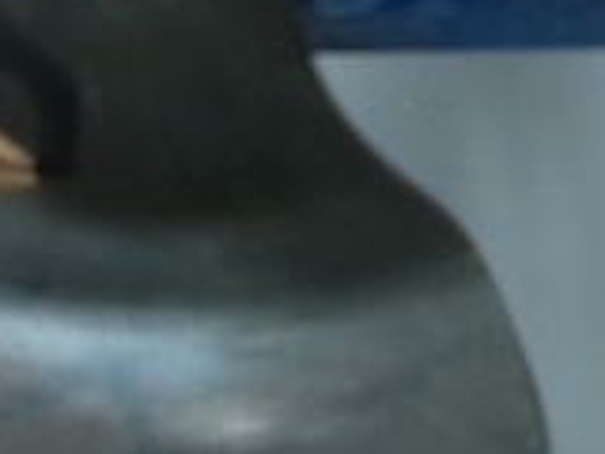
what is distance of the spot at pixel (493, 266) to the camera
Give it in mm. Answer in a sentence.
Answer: The spot at pixel (493, 266) appears at a camera distance of 193 millimeters.
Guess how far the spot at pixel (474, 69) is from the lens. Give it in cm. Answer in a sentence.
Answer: The distance from the camera to the spot at pixel (474, 69) is 18.1 centimeters.
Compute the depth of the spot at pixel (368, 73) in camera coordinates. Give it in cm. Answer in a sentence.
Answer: The distance from the camera to the spot at pixel (368, 73) is 18.0 centimeters.
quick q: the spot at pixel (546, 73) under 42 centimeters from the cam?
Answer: yes
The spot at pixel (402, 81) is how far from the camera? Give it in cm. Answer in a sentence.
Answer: Relative to the camera, the spot at pixel (402, 81) sits at a depth of 18.2 centimeters.
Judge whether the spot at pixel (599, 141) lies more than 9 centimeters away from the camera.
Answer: yes
